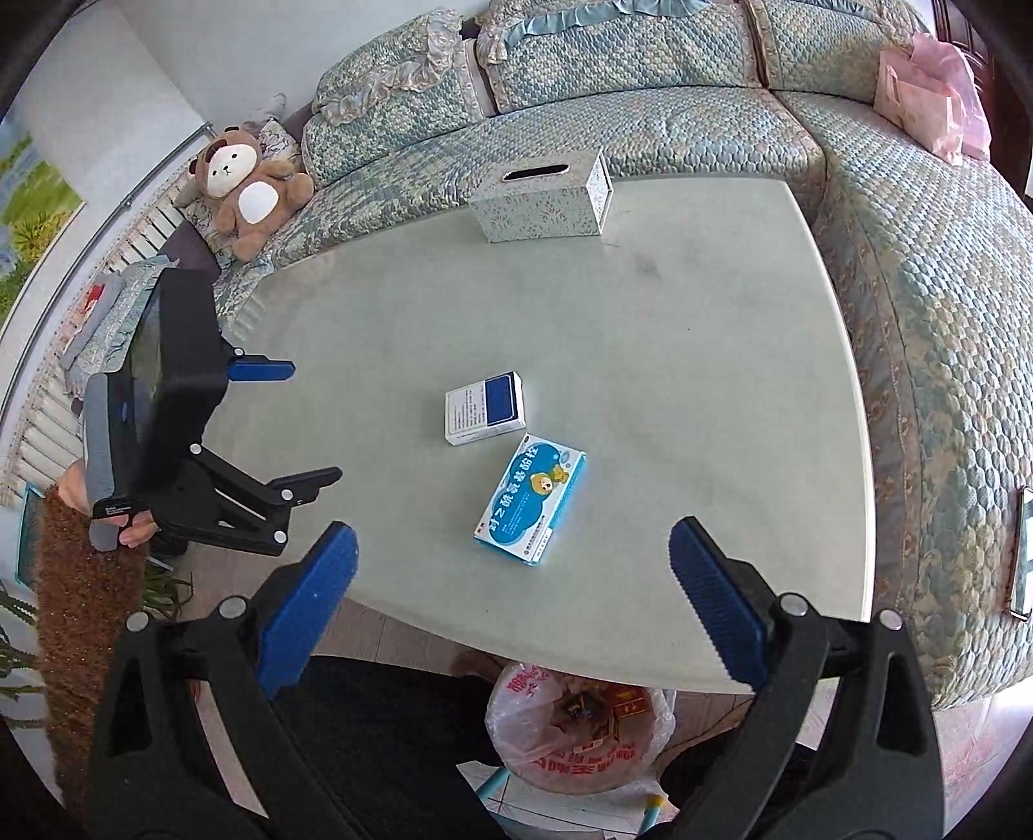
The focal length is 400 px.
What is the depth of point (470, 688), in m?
0.570
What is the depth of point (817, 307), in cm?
34.6
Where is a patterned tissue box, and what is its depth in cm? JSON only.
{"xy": [548, 202], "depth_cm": 49.5}
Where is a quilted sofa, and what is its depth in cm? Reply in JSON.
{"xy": [645, 123], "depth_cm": 77.5}
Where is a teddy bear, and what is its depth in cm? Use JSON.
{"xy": [241, 187], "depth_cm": 127.0}
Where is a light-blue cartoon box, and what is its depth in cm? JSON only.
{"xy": [530, 497], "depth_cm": 35.3}
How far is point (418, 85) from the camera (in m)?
1.067
